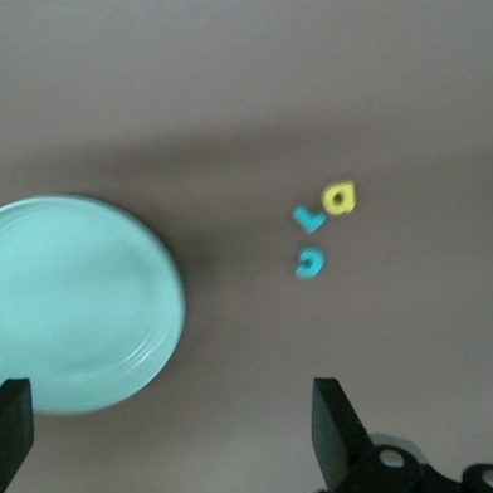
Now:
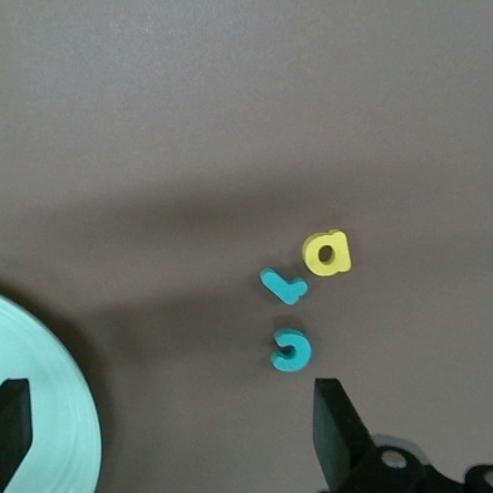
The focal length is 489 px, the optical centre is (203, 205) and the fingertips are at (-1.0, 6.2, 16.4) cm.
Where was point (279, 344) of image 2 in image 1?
[301, 258]
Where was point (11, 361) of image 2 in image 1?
[123, 261]
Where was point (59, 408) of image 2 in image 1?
[154, 294]
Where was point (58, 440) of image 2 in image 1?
[149, 316]
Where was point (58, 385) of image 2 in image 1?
[154, 278]
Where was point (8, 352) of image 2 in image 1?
[121, 255]
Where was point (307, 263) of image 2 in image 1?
[324, 205]
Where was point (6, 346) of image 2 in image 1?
[120, 250]
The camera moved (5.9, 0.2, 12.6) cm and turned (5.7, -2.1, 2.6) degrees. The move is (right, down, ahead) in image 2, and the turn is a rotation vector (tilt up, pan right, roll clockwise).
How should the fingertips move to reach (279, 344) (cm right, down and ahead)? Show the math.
Match in image 1: (301, 258)
Lens distortion: small
With the camera's turn undone = (301, 258) rotated by (-5.7, 2.1, -2.6) degrees = (325, 304)
Shift in x = 325 - 279 = 46 px
Pixels from centre = 325 - 203 = 122 px
Depth = (focal length * move right - pixels from centre * move ahead) / shift = (489 * 5.9 - 122 * 12.6) / 46 = (2885.1 - 1537.2) / 46 = 1347.9 / 46 = 29.3 cm
Right of the camera = (x - centre x) * depth / focal length = (279 - 203) * 29.3 / 489 = 4.6 cm
Down from the camera = (y - centre y) * depth / focal length = (344 - 205) * 29.3 / 489 = 8.3 cm
From the fingertips = (right, down, depth) - fingertips = (4.6, 8.3, 29.3) - (-1.0, 6.2, 16.4) = (5.6, 2.1, 12.9) cm
Between the fingers? no
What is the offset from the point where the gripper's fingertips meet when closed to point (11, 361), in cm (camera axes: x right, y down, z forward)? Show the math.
Match in image 1: (123, 261)
Lens distortion: small
With the camera's turn undone = (123, 261) rotated by (-5.7, 2.1, -2.6) degrees = (144, 314)
Shift in x = 144 - 11 = 133 px
Pixels from centre = 144 - 203 = -59 px
Depth = (focal length * move right - pixels from centre * move ahead) / shift = (489 * 5.9 - (-59) * 12.6) / 133 = (2885.1 - (-743.4)) / 133 = 3628.5 / 133 = 27.3 cm
Right of the camera = (x - centre x) * depth / focal length = (11 - 203) * 27.3 / 489 = -10.7 cm
Down from the camera = (y - centre y) * depth / focal length = (361 - 205) * 27.3 / 489 = 8.7 cm
From the fingertips = (right, down, depth) - fingertips = (-10.7, 8.7, 27.3) - (-1.0, 6.2, 16.4) = (-9.7, 2.5, 10.9) cm
Between the fingers? no
